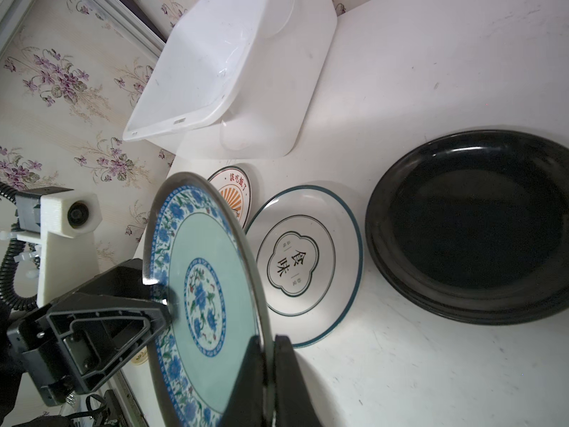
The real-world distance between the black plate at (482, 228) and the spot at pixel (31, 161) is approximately 78.5cm.
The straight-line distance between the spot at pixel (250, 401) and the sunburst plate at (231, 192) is 38.1cm.
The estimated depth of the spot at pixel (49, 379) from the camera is 15.2cm.
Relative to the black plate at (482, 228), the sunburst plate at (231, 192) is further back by 21.9cm.
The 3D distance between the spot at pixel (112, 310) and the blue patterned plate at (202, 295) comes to 7.0cm.
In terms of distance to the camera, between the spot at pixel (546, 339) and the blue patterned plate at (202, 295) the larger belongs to the spot at pixel (546, 339).
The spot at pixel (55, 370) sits 15.4cm from the camera.
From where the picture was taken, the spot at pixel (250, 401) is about 6.2cm away.
